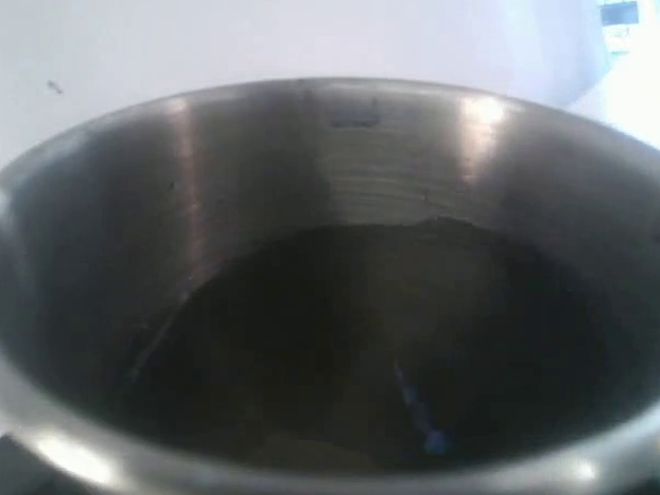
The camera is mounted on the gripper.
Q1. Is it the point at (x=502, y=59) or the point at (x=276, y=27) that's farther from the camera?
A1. The point at (x=502, y=59).

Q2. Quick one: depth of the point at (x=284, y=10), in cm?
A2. About 41.0 cm.

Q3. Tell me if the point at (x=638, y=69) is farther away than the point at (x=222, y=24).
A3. Yes.

